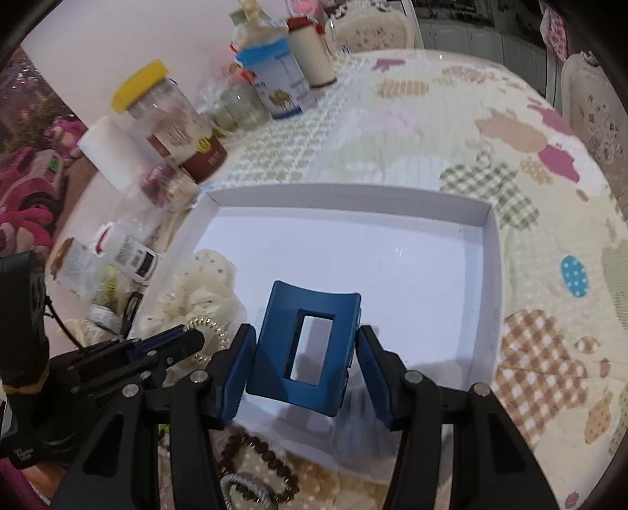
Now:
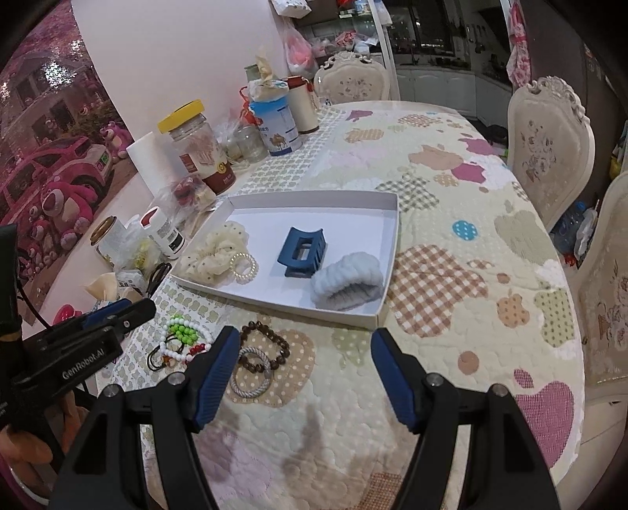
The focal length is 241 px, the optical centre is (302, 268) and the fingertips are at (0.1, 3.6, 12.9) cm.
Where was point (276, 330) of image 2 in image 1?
[279, 452]
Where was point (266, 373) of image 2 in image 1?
[265, 507]
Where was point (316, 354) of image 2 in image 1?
[338, 497]
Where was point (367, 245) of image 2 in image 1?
[443, 306]
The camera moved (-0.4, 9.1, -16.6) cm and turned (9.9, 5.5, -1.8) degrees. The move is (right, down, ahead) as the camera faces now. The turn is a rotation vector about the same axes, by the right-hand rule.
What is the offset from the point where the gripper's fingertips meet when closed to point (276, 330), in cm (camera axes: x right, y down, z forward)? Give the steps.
Match in image 1: (279, 452)
Lens distortion: too large to triangulate
Depth by eye ≈ 28.3 cm
Right of the camera ≈ -3.2 cm
Down from the camera ≈ 7.5 cm
From the fingertips = (right, down, depth) − fingertips = (-3.2, 7.5, 28.3) − (0.1, 3.6, 12.9) = (-3.3, 3.9, 15.4) cm
Would closing now pinch that exact spot? no
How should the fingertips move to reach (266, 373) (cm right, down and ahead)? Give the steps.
Match in image 1: (265, 507)
Lens distortion: too large to triangulate
Depth by eye ≈ 24.3 cm
Right of the camera ≈ -4.0 cm
Down from the camera ≈ 11.5 cm
From the fingertips = (right, down, depth) − fingertips = (-4.0, 11.5, 24.3) − (0.1, 3.6, 12.9) = (-4.1, 7.9, 11.4) cm
Would closing now pinch that exact spot? no
